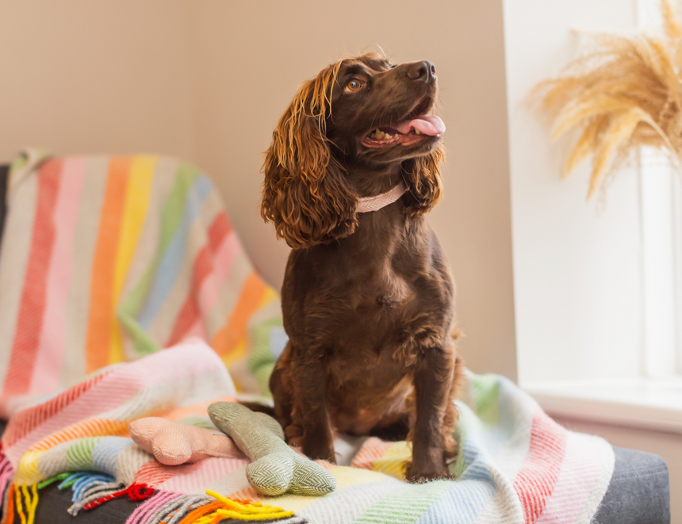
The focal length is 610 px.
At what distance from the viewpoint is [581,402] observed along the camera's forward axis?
1.45 metres

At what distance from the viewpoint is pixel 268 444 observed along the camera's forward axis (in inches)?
40.0

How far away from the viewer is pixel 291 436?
3.86ft

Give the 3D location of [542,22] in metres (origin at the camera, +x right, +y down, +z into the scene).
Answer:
(0.50, -0.60, 1.52)

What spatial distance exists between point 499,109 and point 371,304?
72 cm

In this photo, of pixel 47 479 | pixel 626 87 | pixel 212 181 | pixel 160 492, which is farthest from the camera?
pixel 212 181

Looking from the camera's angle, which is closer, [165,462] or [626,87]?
[165,462]

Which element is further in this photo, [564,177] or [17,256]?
[17,256]

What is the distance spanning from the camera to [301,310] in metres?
1.08

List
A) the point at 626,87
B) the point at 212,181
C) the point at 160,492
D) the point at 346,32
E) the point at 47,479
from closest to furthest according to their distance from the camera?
the point at 160,492 → the point at 47,479 → the point at 626,87 → the point at 346,32 → the point at 212,181

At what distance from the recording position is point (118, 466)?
108 centimetres

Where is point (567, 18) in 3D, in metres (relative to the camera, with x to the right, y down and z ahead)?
(0.59, -0.63, 1.57)

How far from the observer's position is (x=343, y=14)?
1.82 meters

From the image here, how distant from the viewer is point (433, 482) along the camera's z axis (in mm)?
1001

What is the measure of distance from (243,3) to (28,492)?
1.76 metres

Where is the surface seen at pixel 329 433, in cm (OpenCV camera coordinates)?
(-2, 32, 113)

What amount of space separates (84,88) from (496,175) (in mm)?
1621

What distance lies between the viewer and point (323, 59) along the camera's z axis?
190cm

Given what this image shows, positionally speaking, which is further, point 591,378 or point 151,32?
point 151,32

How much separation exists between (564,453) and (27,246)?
166cm

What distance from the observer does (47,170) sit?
2021 millimetres

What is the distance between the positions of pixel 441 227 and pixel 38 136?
5.05 feet

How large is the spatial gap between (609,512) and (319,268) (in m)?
0.64
